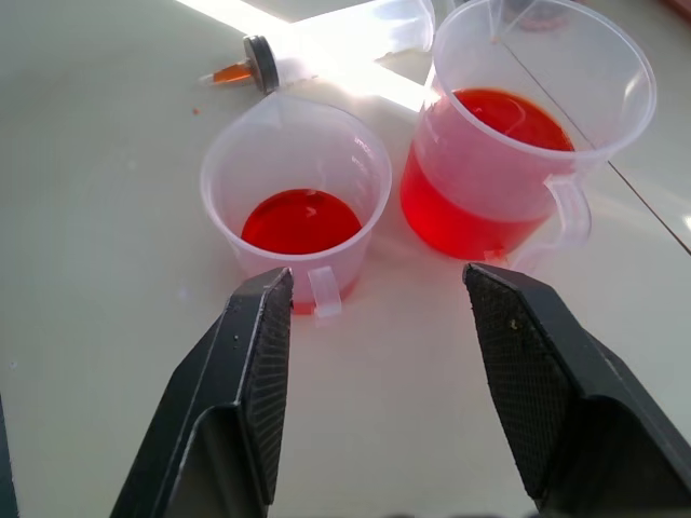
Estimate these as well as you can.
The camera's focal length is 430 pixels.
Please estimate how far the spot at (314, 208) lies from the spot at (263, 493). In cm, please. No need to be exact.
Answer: ~18cm.
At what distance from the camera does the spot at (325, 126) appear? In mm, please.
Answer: ~201mm.
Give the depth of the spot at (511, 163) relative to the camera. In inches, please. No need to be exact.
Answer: ~7in.
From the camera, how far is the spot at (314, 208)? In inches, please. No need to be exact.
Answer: ~9in.
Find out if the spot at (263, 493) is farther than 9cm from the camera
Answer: Nope.
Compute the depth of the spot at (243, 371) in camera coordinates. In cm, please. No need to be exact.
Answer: ~6cm.
